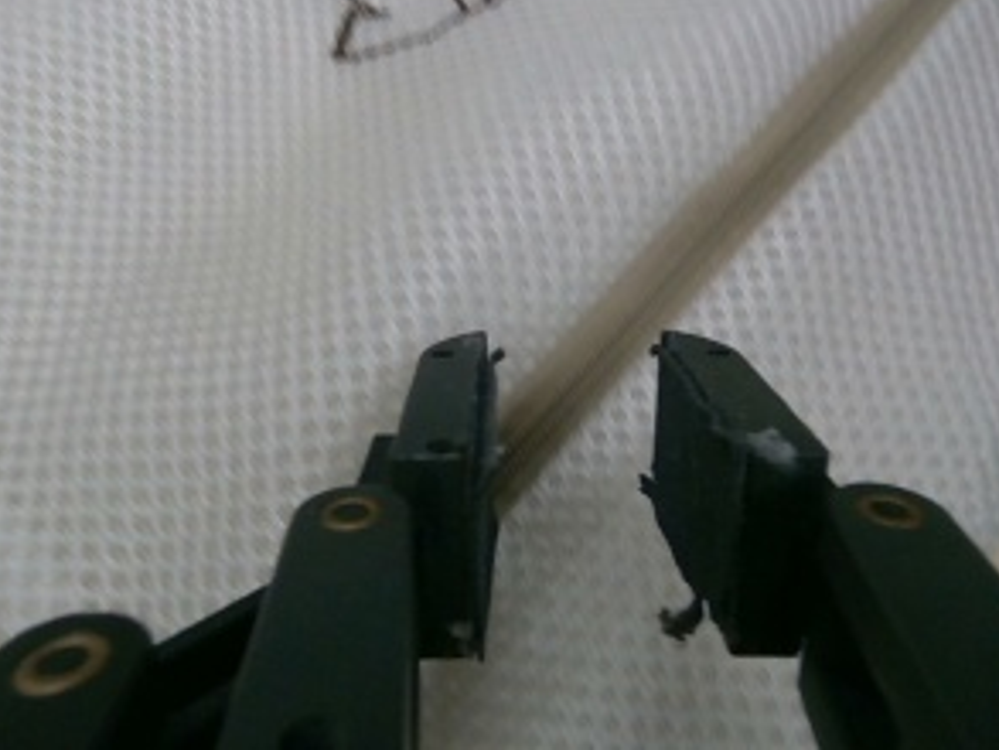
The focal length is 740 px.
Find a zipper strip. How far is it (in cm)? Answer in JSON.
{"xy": [744, 189], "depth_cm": 13.7}
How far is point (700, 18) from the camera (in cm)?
15.9
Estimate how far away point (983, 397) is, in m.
0.139
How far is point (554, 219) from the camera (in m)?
0.122
